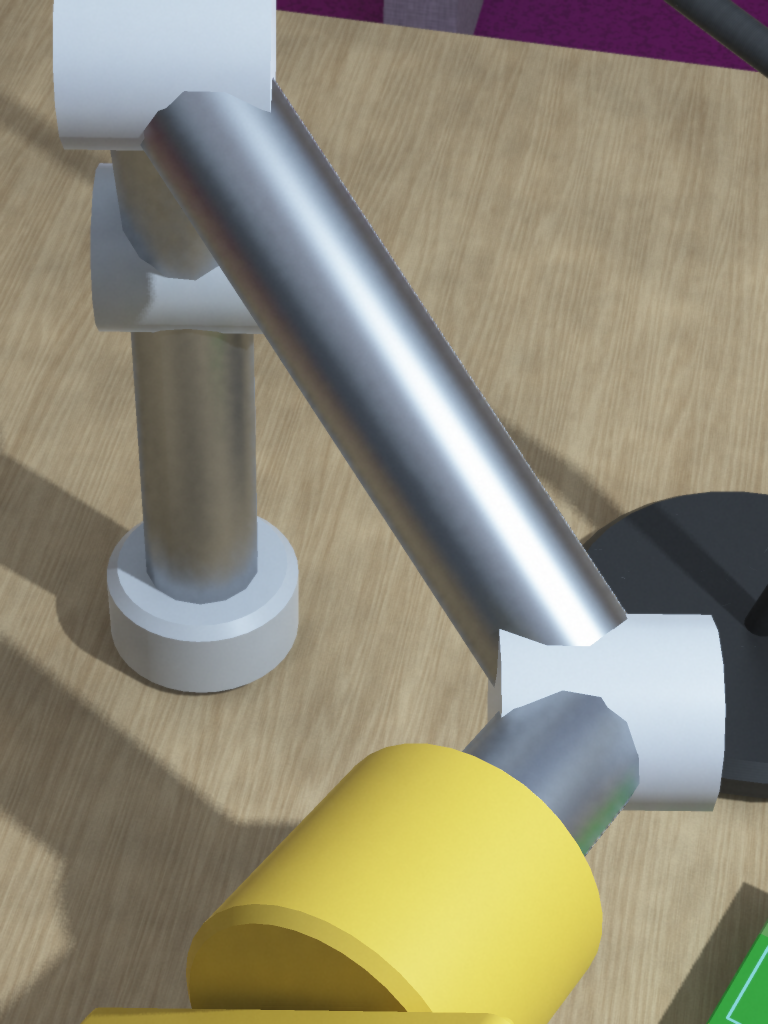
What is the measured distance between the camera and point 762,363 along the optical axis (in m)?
0.964

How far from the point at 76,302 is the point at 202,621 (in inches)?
9.08

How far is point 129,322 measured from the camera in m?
0.712

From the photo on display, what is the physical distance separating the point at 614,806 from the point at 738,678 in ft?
0.813

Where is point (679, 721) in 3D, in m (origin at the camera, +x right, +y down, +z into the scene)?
(0.075, 0.053, 0.580)

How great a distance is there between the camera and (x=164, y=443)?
757mm

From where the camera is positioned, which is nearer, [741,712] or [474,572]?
[474,572]

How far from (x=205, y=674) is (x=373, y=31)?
1.462 feet

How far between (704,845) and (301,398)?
26.8 centimetres

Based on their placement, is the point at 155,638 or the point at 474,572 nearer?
the point at 474,572

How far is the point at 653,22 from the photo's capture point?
107.39 inches

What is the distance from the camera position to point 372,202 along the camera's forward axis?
3.403ft

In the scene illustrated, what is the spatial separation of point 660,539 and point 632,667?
0.282m

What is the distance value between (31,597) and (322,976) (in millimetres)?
389

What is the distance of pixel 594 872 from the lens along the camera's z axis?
77.2 centimetres

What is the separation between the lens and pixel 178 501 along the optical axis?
0.774 m

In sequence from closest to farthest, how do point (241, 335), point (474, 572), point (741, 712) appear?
point (474, 572) < point (241, 335) < point (741, 712)

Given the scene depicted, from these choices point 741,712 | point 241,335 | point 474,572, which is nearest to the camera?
point 474,572

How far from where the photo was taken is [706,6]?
2.273ft

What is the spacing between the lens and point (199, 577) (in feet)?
2.618

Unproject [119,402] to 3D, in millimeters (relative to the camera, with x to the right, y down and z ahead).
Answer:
(-108, -45, 935)

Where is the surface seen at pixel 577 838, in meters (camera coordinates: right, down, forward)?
(0.047, 0.080, 0.558)

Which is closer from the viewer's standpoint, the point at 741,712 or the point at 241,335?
the point at 241,335
